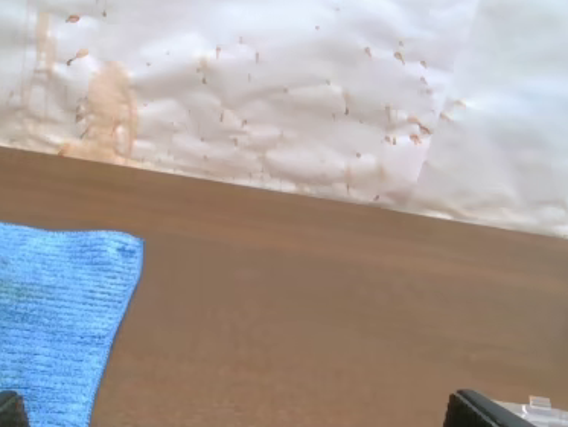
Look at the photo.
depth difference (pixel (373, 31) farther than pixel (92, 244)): 154 mm
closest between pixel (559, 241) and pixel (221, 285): pixel (221, 285)
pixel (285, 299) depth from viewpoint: 427 mm
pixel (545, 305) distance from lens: 530 mm
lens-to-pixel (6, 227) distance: 408 mm
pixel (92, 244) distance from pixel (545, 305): 451 mm
